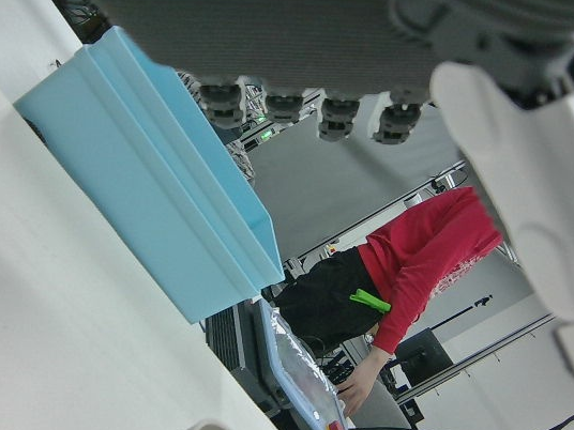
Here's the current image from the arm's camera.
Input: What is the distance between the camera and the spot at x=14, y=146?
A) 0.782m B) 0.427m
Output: B) 0.427m
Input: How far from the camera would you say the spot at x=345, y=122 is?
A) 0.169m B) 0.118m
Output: A) 0.169m
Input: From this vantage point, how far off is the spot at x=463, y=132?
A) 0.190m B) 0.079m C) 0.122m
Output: B) 0.079m
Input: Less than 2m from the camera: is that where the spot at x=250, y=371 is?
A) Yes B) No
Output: A) Yes
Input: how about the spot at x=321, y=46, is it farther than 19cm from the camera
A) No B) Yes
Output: A) No
